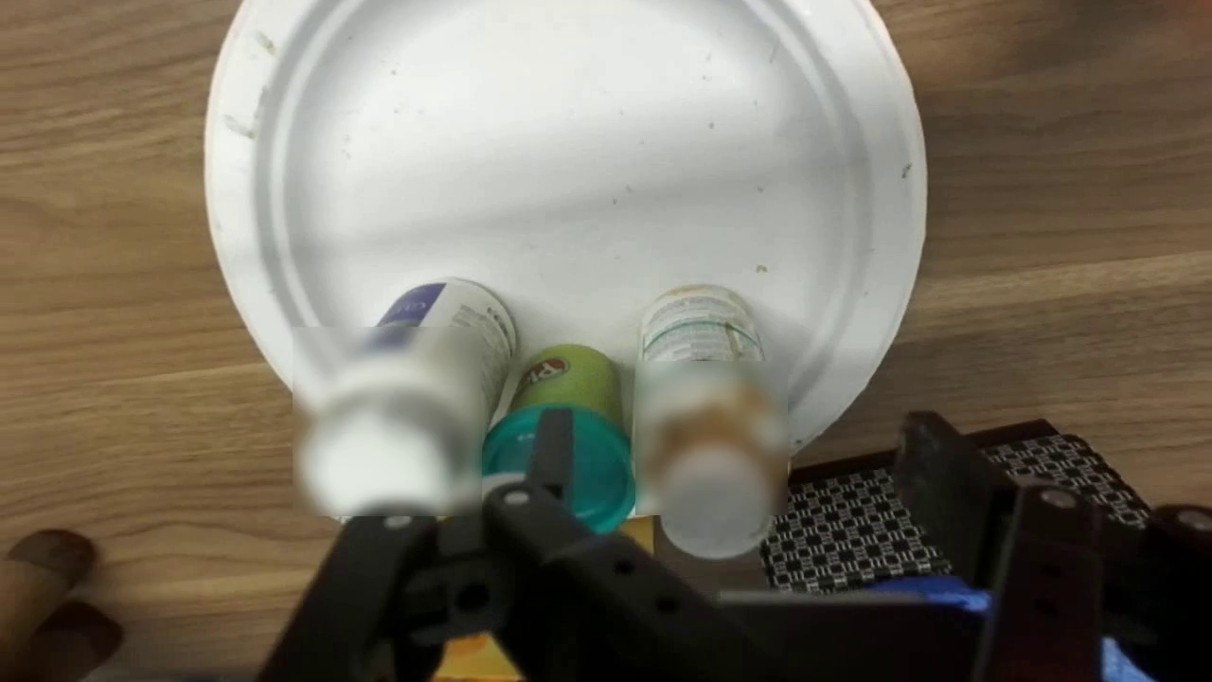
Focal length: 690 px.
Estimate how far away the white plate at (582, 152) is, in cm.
20.7
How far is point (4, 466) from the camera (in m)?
0.293
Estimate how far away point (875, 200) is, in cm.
20.1
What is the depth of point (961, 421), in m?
0.259
